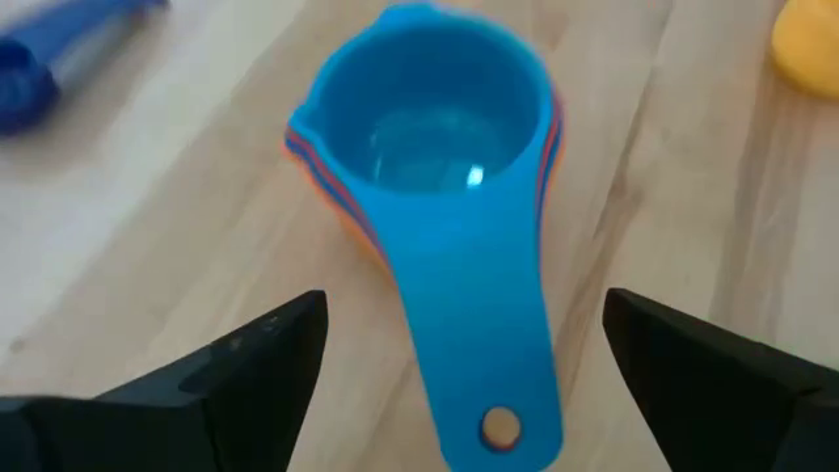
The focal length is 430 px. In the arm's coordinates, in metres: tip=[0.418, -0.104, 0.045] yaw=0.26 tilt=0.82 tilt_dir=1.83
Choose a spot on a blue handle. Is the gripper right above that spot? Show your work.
Blue handle: at (479, 354)
Where the gripper would land: (462, 314)
Gap right in the image ≈ 0.004 m
Gap up in the image ≈ -0.009 m
Image right, in the arm's axes = (cos(yaw), sin(yaw)) = (cos(0.26), sin(0.26)) = (0.966, 0.257)
Image up, in the arm's axes = (-sin(yaw), cos(yaw)) = (-0.257, 0.966)
Move = gap right · image right + gap up · image up = 0.004 · (0.966, 0.257) + (-0.009) · (-0.257, 0.966) = (0.006, -0.008) m
Goal = tip + move = (0.418, -0.104) + (0.006, -0.008) = (0.424, -0.112) m
Distance to move = √(0.006² + (-0.008)²) = 0.010 m
Lined up (within 0.02 m)? 0.010 < 0.02, so yes
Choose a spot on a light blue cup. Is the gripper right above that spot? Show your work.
Light blue cup: at (433, 125)
Where the gripper would land: (462, 314)
Gap right in the image ≈ -0.007 m
Gap up in the image ≈ 0.080 m
Image right, in the arm's axes = (cos(yaw), sin(yaw)) = (cos(0.26), sin(0.26)) = (0.966, 0.257)
Image up, in the arm's axes = (-sin(yaw), cos(yaw)) = (-0.257, 0.966)
Move = gap right · image right + gap up · image up = -0.007 · (0.966, 0.257) + 0.080 · (-0.257, 0.966) = (-0.027, 0.075) m
Goal = tip + move = (0.418, -0.104) + (-0.027, 0.075) = (0.391, -0.029) m
Distance to move = √((-0.027)² + 0.075²) = 0.080 m
Lined up (within 0.02 m)? 0.080 ≥ 0.02, so no
